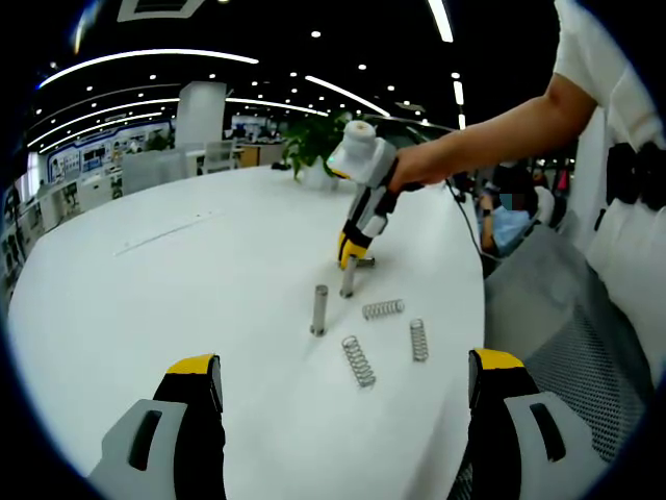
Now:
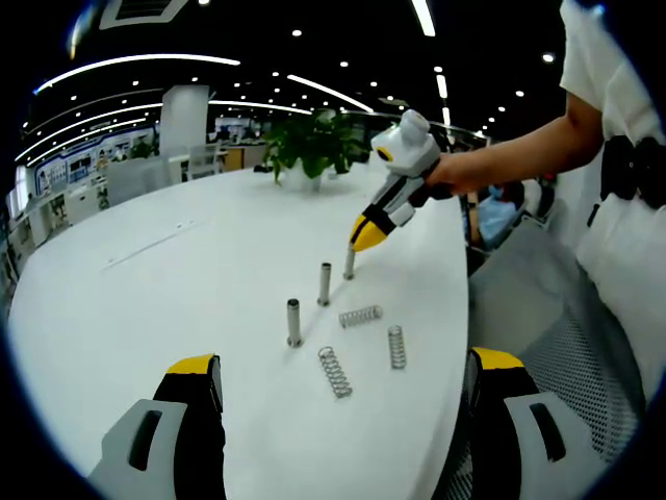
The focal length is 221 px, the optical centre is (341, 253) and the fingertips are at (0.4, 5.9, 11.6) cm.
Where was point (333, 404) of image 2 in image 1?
[355, 395]
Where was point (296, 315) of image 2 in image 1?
[323, 301]
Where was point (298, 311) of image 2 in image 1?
[325, 298]
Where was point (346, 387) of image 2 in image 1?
[370, 376]
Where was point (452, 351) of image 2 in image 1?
[467, 346]
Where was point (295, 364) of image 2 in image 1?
[315, 354]
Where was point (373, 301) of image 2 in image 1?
[395, 295]
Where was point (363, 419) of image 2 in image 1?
[385, 409]
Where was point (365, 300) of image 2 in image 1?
[386, 294]
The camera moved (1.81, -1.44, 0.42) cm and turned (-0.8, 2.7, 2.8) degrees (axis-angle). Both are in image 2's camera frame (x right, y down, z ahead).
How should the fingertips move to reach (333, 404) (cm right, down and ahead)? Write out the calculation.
Match in image 1: (355, 395)
Lens distortion: too large to triangulate
Estimated depth ≈ 16.5 cm
Right of the camera ≈ -0.8 cm
Down from the camera ≈ 13.5 cm
From the fingertips = (right, down, depth) - fingertips = (-0.8, 13.5, 16.5) - (0.4, 5.9, 11.6) = (-1.2, 7.6, 4.9) cm
If I closed now, would that point be between the fingertips? no
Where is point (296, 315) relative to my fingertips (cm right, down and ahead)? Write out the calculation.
Match in image 1: (323, 301)
Lens distortion: too large to triangulate
Estimated depth ≈ 19.6 cm
Right of the camera ≈ -4.2 cm
Down from the camera ≈ 5.7 cm
From the fingertips = (right, down, depth) - fingertips = (-4.2, 5.7, 19.6) - (0.4, 5.9, 11.6) = (-4.6, -0.2, 8.0) cm
If I closed now, would that point be between the fingertips? no
